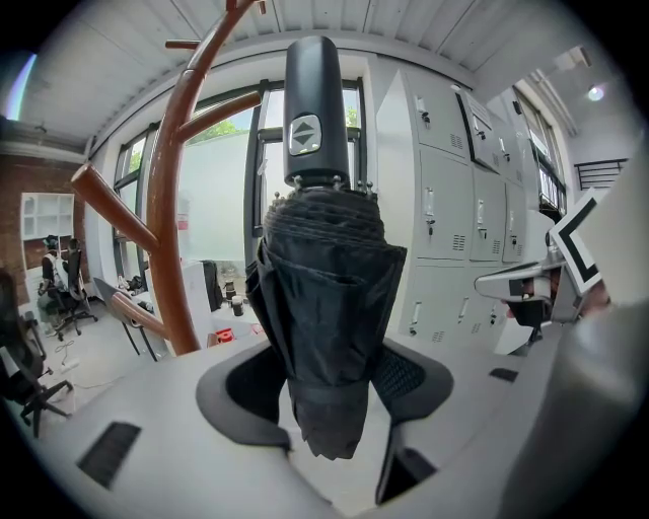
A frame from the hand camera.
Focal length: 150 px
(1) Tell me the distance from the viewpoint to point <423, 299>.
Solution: Roughly 55 cm.
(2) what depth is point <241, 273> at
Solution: That's 130 cm.
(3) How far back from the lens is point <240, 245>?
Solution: It's about 124 cm away.
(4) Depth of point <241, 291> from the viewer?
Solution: That's 132 cm.
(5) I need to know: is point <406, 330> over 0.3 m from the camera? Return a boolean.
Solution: true
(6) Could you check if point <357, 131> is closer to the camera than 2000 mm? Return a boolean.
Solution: true
